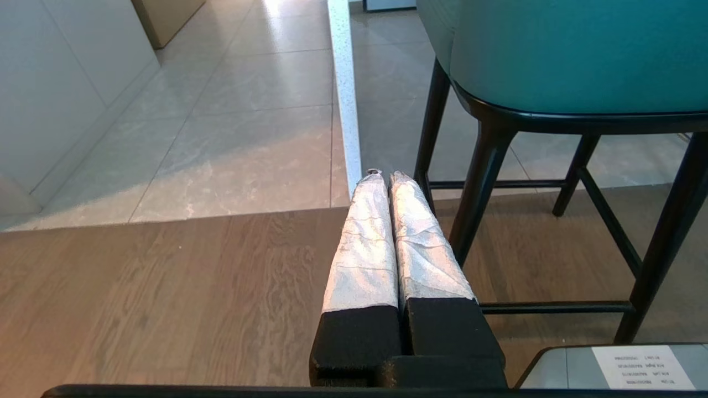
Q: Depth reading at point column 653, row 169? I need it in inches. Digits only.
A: 42.6
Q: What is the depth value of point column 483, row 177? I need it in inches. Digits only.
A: 18.6
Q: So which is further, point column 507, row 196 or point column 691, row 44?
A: point column 507, row 196
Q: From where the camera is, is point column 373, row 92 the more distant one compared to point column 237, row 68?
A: No
